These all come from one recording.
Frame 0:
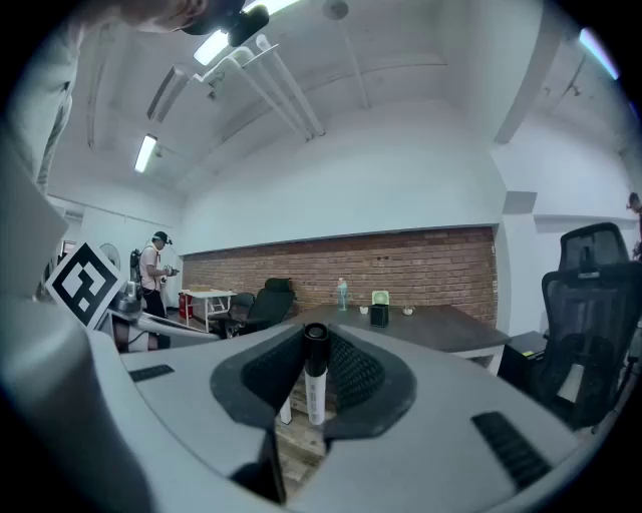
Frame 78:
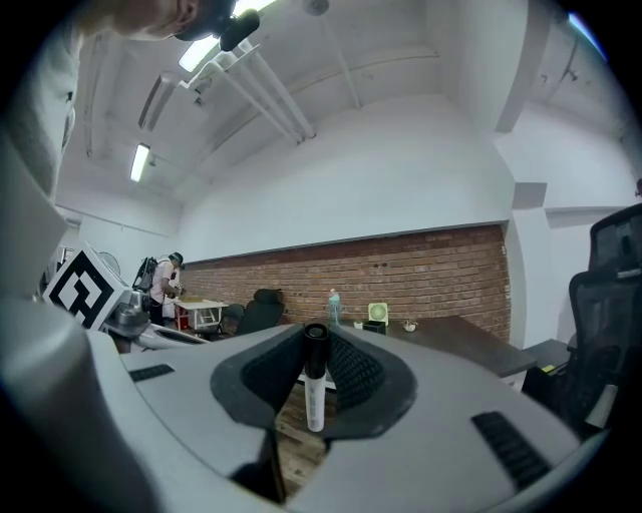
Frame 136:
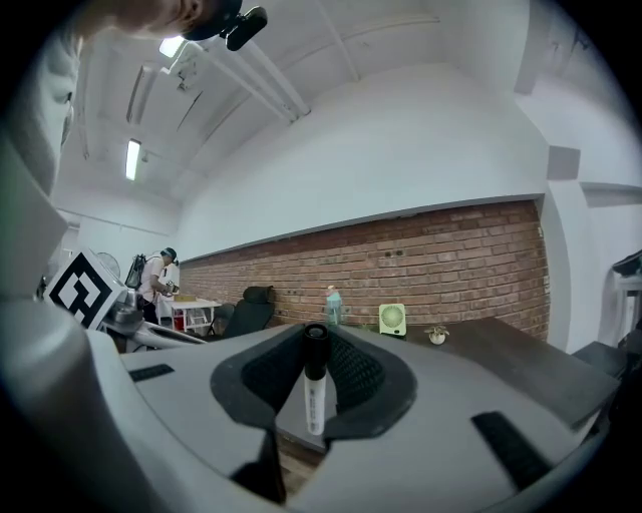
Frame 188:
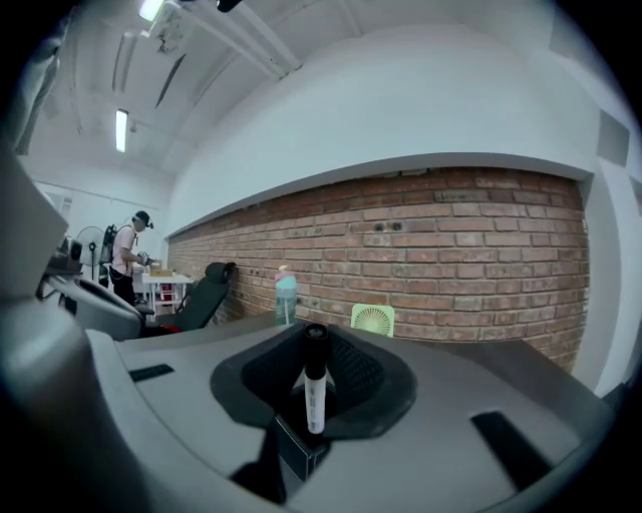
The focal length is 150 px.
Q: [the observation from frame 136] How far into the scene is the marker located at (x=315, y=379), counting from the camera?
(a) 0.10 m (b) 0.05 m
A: a
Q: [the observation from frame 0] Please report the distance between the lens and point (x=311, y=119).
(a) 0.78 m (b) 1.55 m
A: b
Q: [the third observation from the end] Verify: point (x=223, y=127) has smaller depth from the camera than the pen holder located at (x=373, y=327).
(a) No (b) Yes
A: a
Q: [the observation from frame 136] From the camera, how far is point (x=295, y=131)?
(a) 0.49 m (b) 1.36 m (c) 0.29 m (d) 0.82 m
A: b
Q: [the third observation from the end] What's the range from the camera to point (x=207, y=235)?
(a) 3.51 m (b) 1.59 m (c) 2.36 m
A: c
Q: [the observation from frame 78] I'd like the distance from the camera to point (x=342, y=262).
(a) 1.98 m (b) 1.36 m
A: b
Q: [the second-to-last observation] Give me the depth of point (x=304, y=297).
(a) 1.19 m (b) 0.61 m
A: a
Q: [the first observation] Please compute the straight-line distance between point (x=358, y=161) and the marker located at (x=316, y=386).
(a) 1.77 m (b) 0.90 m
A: a
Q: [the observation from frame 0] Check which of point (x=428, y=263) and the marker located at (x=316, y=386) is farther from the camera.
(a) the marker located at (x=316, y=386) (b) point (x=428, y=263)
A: b
